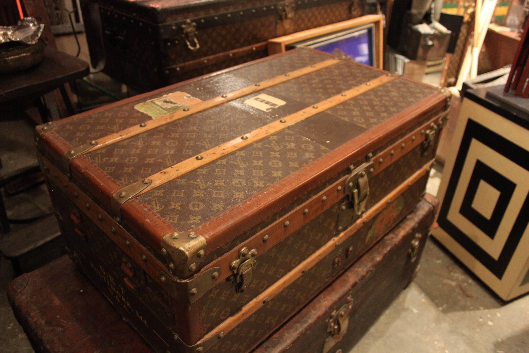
Looking at the brass corner cap at (183,252) and the framed picture, the camera sits closer to the brass corner cap.
Comparing the white paper sticker with the light wood picture frame, the nearer to the camera is the white paper sticker.
The actual length of the white paper sticker is close to 0.10 metres.
